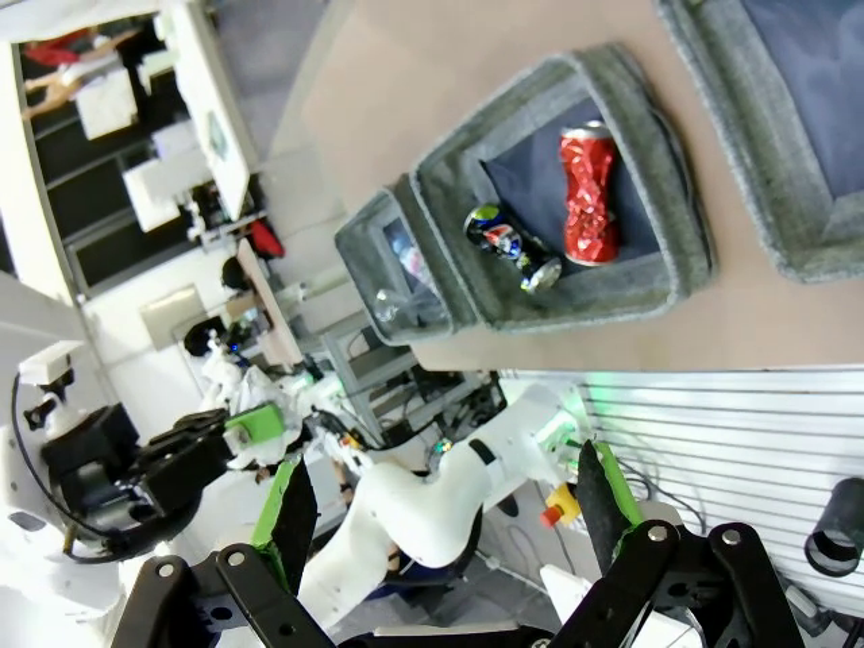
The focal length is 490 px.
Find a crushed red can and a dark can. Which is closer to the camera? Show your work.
Crushed red can: pixel (591, 236), depth ≈ 42.3 cm
Dark can: pixel (493, 230), depth ≈ 53.6 cm
Depths: 42.3 < 53.6
Answer: crushed red can
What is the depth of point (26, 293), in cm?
320.7
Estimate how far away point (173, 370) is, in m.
5.223
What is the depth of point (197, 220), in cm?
525.9
